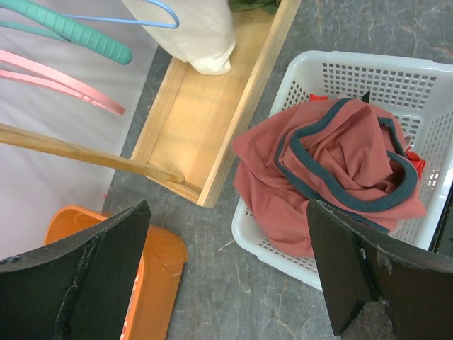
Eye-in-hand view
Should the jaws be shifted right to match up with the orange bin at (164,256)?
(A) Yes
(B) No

B

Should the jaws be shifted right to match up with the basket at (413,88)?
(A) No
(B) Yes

B

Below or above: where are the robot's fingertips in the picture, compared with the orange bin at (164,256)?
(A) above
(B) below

A

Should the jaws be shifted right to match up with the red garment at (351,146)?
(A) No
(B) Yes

B

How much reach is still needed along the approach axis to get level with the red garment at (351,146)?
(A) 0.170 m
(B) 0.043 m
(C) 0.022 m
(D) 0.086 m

A

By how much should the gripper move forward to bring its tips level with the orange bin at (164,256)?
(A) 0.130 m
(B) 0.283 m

A

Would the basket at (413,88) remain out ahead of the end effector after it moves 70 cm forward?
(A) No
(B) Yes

A

